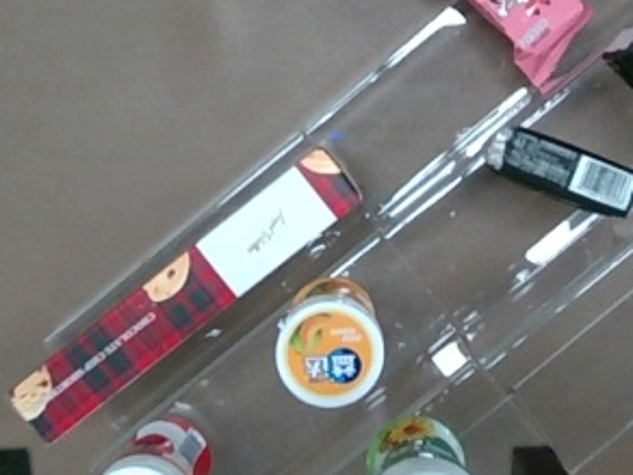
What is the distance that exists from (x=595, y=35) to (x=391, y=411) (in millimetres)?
299

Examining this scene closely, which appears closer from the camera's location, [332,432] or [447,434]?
[447,434]

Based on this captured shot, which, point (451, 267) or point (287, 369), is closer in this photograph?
point (287, 369)

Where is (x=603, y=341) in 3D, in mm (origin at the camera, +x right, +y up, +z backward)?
(202, -73, -592)

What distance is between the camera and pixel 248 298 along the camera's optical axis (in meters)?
0.59

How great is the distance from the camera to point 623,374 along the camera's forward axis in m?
0.59

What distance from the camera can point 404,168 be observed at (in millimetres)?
586

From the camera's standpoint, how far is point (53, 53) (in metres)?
0.59

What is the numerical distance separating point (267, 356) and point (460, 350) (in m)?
0.14

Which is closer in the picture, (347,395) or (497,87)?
(347,395)

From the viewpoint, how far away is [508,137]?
44.0cm

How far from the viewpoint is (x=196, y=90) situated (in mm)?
588

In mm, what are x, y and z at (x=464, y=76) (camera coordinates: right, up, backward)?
(104, 113, -577)

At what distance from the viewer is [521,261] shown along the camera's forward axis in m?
0.59

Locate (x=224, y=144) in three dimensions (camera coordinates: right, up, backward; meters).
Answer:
(-0.065, 0.067, -0.591)

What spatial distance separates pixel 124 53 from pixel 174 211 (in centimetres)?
11.8

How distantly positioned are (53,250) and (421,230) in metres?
0.26

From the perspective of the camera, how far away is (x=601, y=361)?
0.59 meters

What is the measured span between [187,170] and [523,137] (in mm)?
254

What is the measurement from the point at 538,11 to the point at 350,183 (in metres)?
0.16

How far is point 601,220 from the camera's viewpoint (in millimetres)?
577
